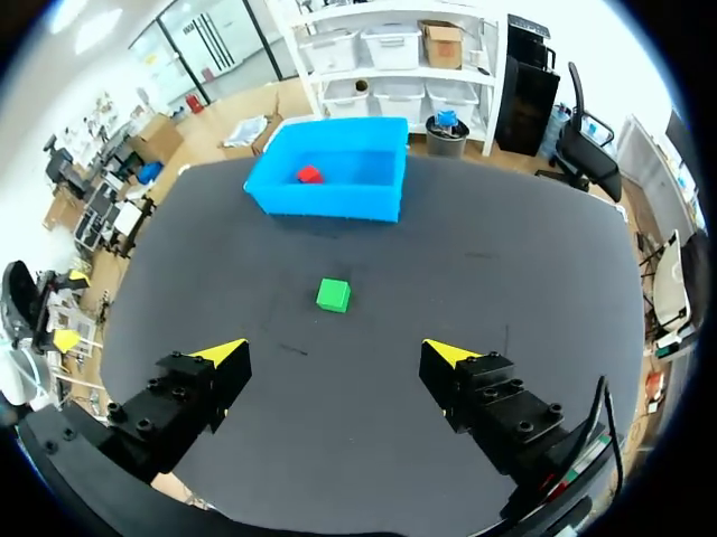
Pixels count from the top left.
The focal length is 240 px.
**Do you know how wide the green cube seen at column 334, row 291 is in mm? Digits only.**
33

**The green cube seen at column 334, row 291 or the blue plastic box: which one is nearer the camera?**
green cube

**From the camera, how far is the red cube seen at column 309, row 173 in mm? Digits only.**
347

